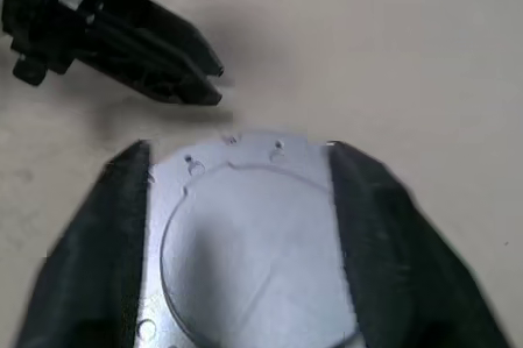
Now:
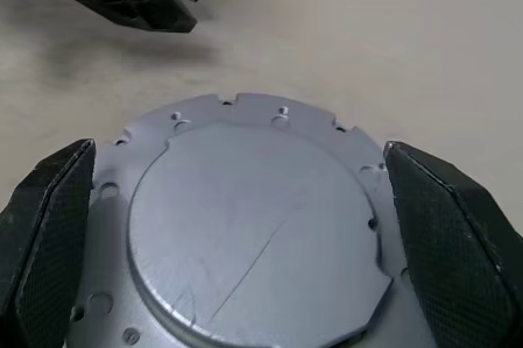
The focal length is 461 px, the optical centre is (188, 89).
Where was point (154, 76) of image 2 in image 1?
[184, 137]
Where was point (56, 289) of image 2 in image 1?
on the gripper
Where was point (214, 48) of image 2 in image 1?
[234, 111]
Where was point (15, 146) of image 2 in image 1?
[72, 200]
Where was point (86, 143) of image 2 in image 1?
on the gripper
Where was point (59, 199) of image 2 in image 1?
on the gripper
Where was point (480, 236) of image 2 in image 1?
on the gripper
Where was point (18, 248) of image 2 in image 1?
on the gripper
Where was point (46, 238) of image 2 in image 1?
on the gripper
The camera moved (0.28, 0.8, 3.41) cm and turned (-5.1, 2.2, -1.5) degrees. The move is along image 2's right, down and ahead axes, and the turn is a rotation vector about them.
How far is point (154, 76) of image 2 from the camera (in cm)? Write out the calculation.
Same point in image 1: (184, 137)
Lens distortion: small
With the camera's turn undone = (184, 137) rotated by (5.1, -2.2, 1.5) degrees = (166, 95)
Parallax in y = 95 - 76 = 19 px
Pixels from centre = 95 - 89 = 6 px
Depth = (focal length * move down - pixels from centre * move ahead) / parallax = (461 * 0.8 - 6 * 3.41) / 19 = (368.8 - 20.46) / 19 = 348.34 / 19 = 18.3 cm
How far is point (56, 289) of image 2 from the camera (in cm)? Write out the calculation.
Same point in image 1: it moves with the camera, so can't triangulate
Estimated depth: about 7.4 cm
